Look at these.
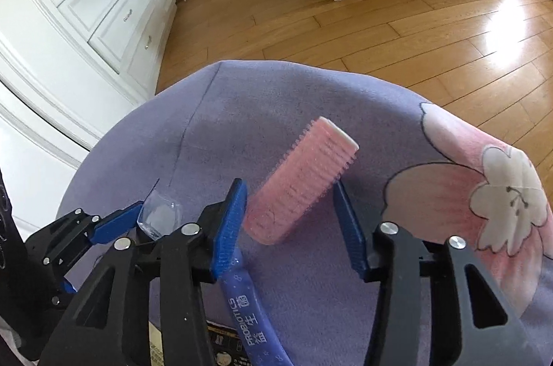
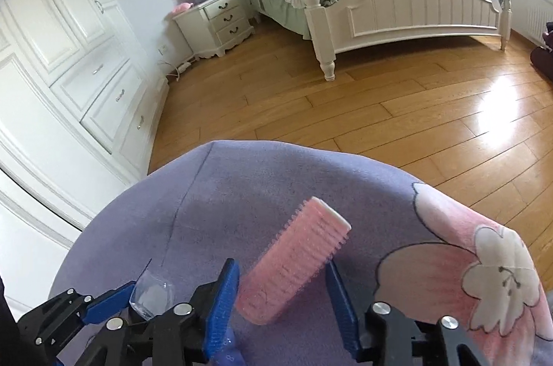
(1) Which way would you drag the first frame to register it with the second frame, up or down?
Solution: Down.
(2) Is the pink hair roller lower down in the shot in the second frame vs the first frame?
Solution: Yes.
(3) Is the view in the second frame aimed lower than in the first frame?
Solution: No.
